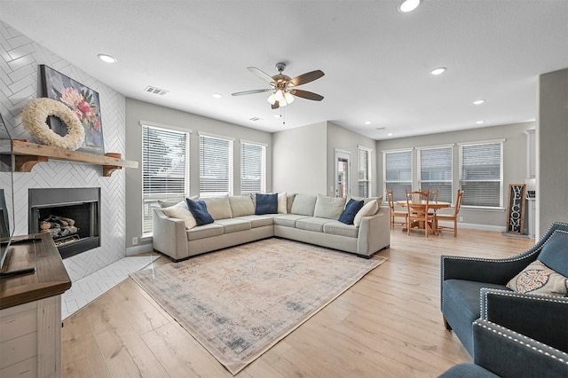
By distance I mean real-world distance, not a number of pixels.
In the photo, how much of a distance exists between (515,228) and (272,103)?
6479 millimetres

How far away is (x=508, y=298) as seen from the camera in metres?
1.24

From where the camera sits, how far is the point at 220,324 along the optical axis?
6.63 ft

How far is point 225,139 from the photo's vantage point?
5.54 meters

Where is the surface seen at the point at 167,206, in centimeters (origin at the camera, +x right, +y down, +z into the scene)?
(-203, 30, 407)

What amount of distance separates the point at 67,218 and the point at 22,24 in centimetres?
224

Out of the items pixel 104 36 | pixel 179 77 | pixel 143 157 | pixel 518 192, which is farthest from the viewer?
pixel 518 192

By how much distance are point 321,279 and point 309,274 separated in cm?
21

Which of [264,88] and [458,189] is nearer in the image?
[264,88]

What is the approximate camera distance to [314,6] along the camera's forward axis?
1944mm

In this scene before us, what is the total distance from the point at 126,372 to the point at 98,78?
3.68 meters

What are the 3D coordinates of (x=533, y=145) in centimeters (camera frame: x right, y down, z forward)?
(568, -100, 531)

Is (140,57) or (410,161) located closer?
(140,57)

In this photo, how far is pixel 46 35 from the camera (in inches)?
93.0

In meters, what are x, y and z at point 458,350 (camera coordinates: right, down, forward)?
(1.27, 1.17, 1.70)

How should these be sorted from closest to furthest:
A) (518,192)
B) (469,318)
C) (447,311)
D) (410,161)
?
(469,318) → (447,311) → (518,192) → (410,161)

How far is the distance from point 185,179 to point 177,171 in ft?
0.70

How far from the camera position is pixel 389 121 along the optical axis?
5.52m

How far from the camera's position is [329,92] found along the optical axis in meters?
3.82

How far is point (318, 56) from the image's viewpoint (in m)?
2.69

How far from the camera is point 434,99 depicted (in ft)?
13.5

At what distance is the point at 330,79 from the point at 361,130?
3.59 meters

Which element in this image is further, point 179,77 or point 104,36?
point 179,77
